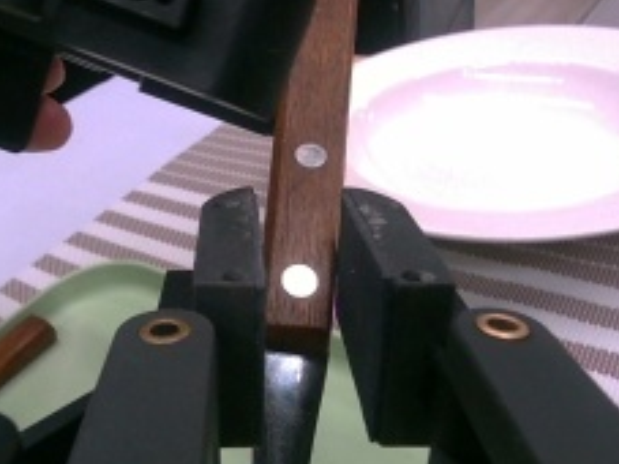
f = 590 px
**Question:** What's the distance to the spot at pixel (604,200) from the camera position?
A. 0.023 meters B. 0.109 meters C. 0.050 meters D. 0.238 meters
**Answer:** D.

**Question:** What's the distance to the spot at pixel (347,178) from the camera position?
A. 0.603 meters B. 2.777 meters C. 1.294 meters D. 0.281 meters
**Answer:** D.

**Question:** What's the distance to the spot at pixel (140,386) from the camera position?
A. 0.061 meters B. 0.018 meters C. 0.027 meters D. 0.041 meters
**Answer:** A.

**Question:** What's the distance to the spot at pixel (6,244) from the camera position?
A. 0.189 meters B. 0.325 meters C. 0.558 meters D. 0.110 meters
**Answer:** B.

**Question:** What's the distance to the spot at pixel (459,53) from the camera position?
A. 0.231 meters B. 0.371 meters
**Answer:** B.

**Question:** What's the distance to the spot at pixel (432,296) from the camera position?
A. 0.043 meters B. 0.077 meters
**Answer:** B.

